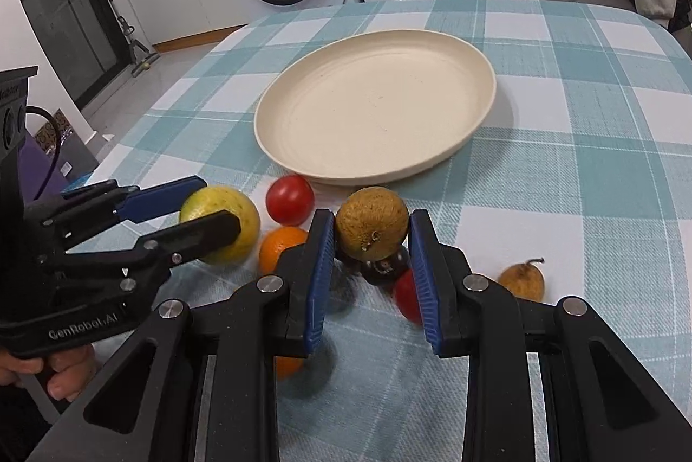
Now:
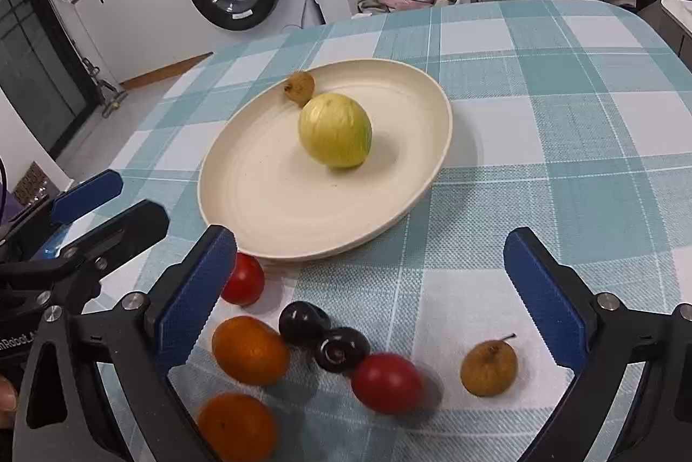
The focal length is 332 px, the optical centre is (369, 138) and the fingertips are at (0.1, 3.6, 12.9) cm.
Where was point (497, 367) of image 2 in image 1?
[528, 283]
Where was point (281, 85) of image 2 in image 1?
[338, 44]
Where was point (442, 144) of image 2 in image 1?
[485, 105]
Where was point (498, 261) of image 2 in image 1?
[528, 204]
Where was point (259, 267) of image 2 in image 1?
[310, 189]
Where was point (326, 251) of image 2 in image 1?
[374, 176]
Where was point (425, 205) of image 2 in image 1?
[466, 153]
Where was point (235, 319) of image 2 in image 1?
[284, 232]
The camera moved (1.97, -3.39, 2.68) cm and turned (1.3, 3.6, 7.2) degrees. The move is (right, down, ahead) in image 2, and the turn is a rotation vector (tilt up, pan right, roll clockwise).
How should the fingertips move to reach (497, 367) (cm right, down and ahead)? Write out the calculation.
In image 1: (528, 283)
Lens distortion: too large to triangulate
Estimated depth ≈ 10.3 cm
Right of the camera ≈ 5.1 cm
Down from the camera ≈ 9.3 cm
From the fingertips = (right, down, depth) - fingertips = (5.1, 9.3, 10.3) - (0.1, 3.6, 12.9) = (5.0, 5.7, -2.6) cm
Between the fingers? no
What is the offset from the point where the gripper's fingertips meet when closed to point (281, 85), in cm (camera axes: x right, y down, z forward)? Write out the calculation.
In image 1: (338, 44)
Lens distortion: small
Corrected for the turn = (338, 44) rotated by (-1.3, -3.6, -7.2) degrees = (306, 57)
Shift in y = 57 - 85 = -28 px
Pixels from centre = 57 - 138 = -81 px
Depth = (focal length × move down - pixels from centre × move ahead) / shift = (332 × (-3.39) - (-81) × 2.68) / (-28) = (-1125.48 - (-217.08)) / (-28) = -908.4 / (-28) = 32.4 cm
Right of the camera ≈ -8.9 cm
Down from the camera ≈ -5.3 cm
From the fingertips = (right, down, depth) - fingertips = (-8.9, -5.3, 32.4) - (0.1, 3.6, 12.9) = (-9.0, -8.9, 19.5) cm
Between the fingers? no
